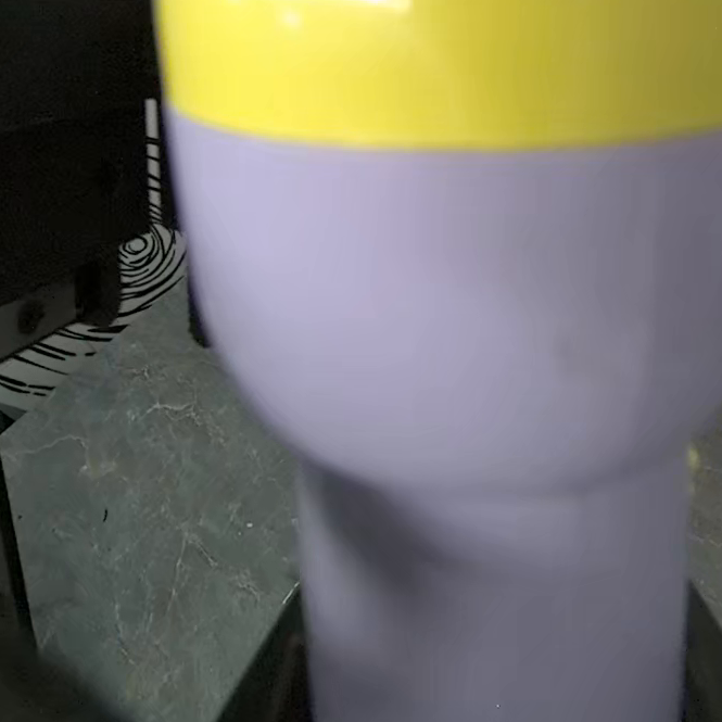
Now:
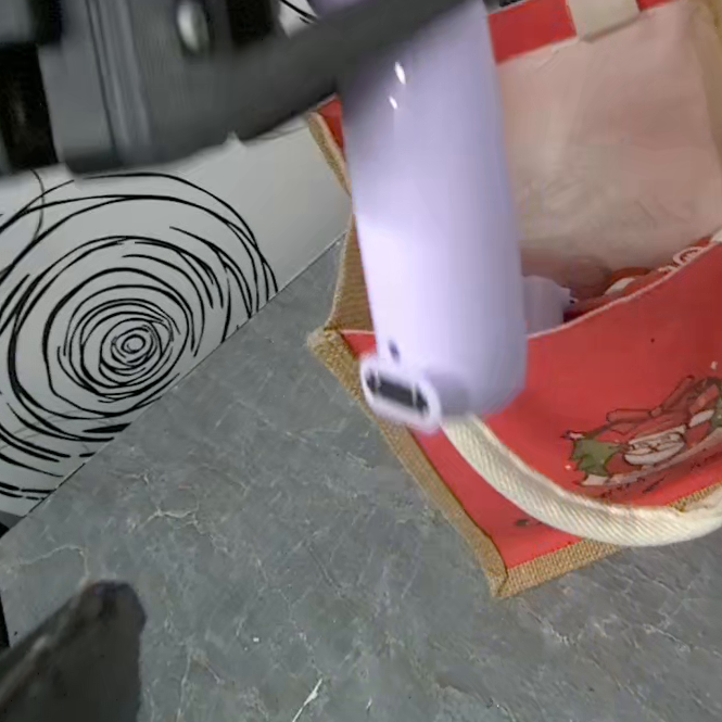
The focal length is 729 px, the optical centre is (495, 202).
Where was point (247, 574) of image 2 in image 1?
[242, 464]
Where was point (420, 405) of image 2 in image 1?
moved
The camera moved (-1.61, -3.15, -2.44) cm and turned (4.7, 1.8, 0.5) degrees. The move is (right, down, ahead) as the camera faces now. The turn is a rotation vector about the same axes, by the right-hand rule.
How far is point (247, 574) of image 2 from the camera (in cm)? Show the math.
Match in image 1: (242, 464)
Lens distortion: small, but non-square pixels can throw off triangulation
Estimated depth ≈ 51.5 cm
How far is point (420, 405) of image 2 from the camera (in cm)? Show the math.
Match in image 1: it moved, so can't triangulate
Estimated depth ≈ 16.6 cm
